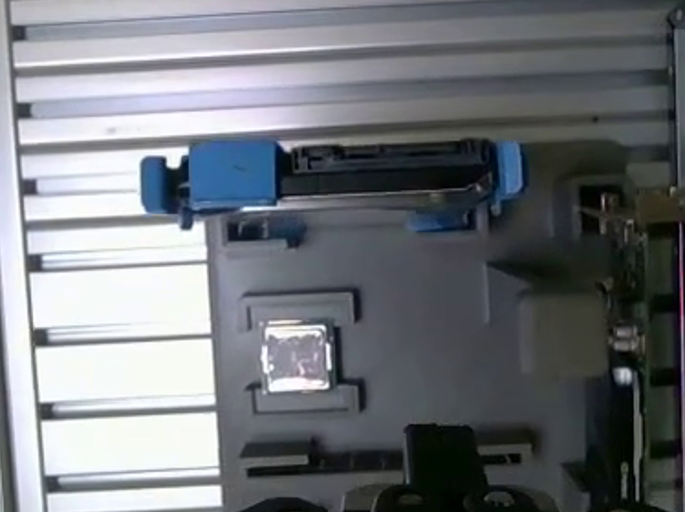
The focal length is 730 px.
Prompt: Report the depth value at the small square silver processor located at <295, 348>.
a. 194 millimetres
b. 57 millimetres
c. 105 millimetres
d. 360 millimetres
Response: d.

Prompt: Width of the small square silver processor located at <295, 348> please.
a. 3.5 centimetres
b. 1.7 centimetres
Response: a.

